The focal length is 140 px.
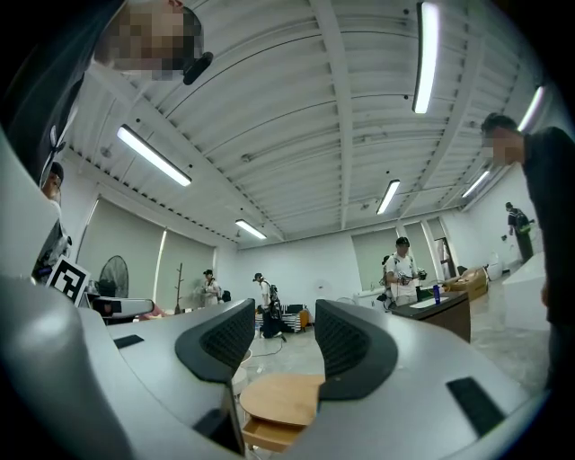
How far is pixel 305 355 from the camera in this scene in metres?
1.67

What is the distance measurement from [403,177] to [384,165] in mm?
706

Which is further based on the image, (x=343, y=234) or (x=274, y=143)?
(x=343, y=234)

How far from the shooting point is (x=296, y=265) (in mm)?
3983

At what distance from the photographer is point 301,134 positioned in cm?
143.5

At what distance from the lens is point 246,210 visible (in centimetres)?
263.8

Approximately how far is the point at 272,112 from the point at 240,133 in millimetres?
452

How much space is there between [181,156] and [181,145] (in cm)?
33.1

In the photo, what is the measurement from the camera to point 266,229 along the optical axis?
3.84 m

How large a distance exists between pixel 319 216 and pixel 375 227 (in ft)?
6.24

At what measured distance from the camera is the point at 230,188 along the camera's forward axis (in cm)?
206.8

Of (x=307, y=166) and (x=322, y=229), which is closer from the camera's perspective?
(x=307, y=166)

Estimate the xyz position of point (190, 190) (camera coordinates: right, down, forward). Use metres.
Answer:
(-1.701, -0.766, 2.091)

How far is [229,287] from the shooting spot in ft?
13.11

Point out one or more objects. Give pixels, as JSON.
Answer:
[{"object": "table", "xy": [280, 397]}]

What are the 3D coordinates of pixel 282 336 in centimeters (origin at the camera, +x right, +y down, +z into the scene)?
(-4.9, 227.0, 254.2)

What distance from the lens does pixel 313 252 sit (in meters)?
3.98

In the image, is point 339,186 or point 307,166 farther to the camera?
point 339,186
